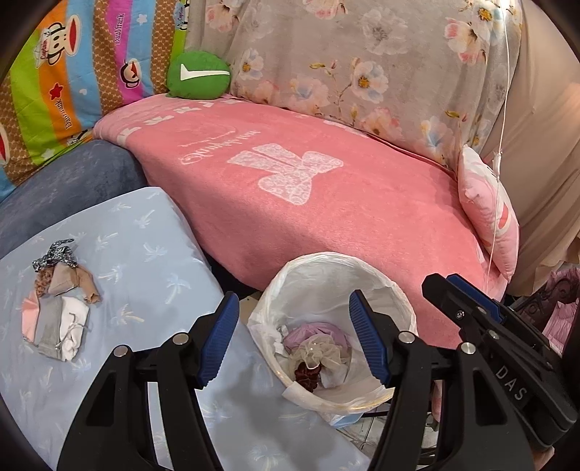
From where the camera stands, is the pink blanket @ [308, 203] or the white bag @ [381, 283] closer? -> the white bag
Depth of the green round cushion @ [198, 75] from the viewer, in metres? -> 0.840 metres
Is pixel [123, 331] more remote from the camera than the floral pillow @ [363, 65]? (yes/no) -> no
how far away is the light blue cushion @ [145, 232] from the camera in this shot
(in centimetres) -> 34.6 centimetres
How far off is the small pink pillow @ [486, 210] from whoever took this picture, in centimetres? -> 44.1 centimetres
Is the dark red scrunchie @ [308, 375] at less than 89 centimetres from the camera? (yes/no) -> yes
